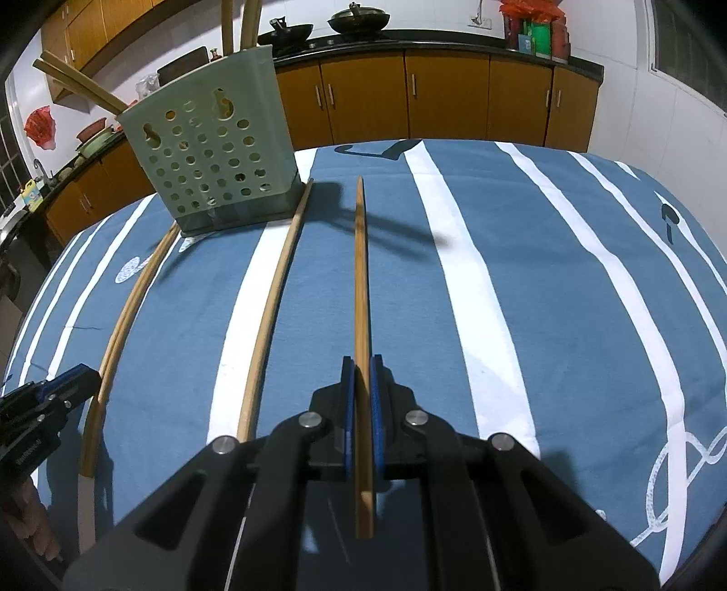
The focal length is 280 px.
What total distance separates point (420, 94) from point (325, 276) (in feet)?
4.257

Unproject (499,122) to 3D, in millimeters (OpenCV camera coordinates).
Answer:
(707, -894, 1102)

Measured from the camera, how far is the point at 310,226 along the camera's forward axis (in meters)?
0.211

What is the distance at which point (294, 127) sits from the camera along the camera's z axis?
1.152 metres

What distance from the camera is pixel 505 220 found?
19.5cm

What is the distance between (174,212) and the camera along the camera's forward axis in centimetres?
21.2

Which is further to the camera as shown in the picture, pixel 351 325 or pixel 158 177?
pixel 158 177

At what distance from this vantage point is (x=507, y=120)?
1086 mm

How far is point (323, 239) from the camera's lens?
0.199 metres

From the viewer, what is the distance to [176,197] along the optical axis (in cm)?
19.9

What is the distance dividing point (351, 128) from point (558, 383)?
1.375 meters

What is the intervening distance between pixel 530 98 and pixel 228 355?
1.625 m

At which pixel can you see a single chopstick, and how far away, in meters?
(361, 282), 0.165 meters

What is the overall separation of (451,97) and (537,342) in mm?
1365

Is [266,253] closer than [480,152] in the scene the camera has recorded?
Yes

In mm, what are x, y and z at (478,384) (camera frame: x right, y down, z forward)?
(55, 42, 120)

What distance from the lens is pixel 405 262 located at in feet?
0.573

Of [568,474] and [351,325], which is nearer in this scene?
[568,474]
